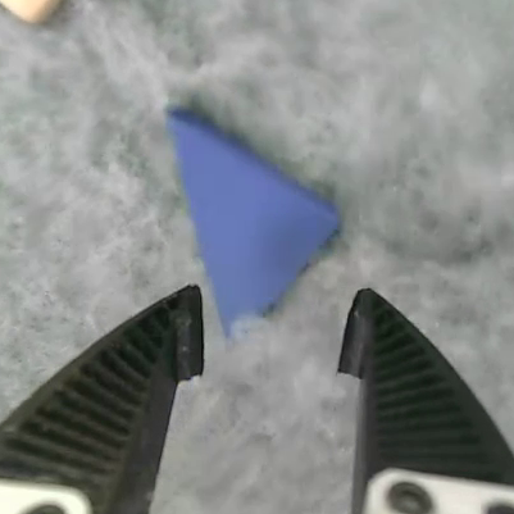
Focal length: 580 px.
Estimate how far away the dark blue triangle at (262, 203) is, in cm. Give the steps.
True size ≈ 3.0 cm
Edges: (194, 224), (310, 189)
Size in pixels = sqrt((310 - 194)^2 + (224 - 189)^2) = 121 px
Distance from the camera = focal length * true size / size in pixels = 580 * 3.0 / 121 = 14.4 cm
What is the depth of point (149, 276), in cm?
15.5
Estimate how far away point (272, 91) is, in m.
0.128
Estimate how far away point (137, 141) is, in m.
0.136
